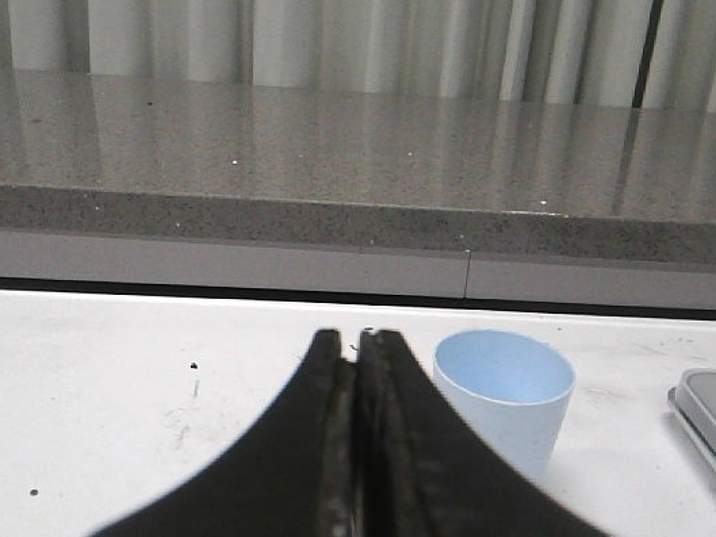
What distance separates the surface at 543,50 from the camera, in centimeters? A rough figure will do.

114 cm

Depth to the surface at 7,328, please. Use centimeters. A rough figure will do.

53 cm

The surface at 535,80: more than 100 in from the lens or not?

Nope

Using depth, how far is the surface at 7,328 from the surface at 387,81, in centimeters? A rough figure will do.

76 cm

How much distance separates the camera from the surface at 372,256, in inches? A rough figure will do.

23 in

